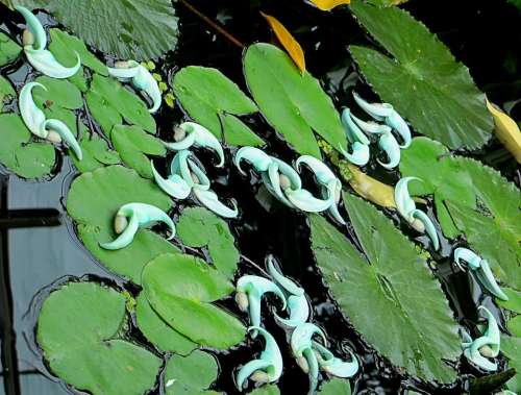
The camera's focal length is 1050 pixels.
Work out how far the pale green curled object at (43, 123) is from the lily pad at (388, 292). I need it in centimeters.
35.4 cm
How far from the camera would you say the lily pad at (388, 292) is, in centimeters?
98.8 cm
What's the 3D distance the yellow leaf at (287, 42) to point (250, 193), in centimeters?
18.3 cm
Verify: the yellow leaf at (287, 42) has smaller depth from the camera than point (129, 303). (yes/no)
no
